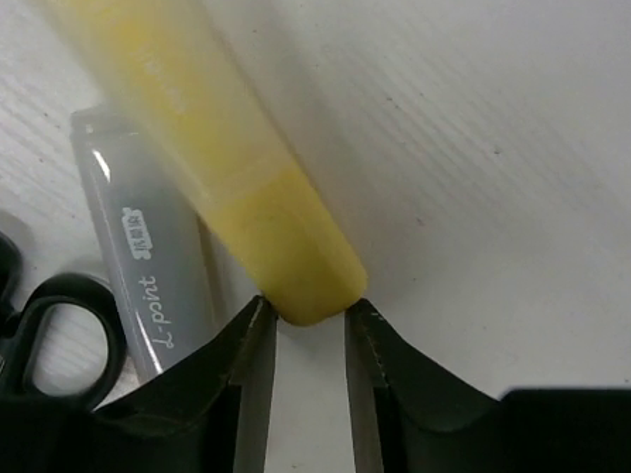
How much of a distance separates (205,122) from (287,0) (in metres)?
0.033

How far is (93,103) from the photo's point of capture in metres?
0.125

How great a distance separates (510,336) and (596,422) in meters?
0.136

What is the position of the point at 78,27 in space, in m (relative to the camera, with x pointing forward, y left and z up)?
(0.108, 0.047, 0.041)

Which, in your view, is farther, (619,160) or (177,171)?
(619,160)

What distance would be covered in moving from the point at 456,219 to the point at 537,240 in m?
0.024

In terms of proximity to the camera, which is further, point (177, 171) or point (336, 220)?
point (336, 220)

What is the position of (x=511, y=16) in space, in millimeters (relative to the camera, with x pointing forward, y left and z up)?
(123, -44, 49)

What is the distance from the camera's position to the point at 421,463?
0.047m

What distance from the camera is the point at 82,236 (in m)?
0.140

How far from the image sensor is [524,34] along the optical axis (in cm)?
12.5

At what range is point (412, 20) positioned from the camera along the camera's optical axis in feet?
0.401

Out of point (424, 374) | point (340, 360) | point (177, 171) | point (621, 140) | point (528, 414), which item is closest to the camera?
point (528, 414)

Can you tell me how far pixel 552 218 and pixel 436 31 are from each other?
0.058 metres

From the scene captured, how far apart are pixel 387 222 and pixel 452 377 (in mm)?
60

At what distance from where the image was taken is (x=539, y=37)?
12.5 cm

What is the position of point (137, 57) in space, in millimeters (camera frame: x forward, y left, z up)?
(107, 35, 35)

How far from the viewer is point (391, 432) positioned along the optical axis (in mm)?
69

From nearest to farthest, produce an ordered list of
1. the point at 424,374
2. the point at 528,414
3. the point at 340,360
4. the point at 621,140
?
the point at 528,414, the point at 424,374, the point at 621,140, the point at 340,360

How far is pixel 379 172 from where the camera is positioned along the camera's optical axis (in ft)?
0.451

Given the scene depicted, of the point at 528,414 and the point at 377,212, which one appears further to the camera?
the point at 377,212

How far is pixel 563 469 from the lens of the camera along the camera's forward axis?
0.102 feet

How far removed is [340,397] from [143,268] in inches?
2.89
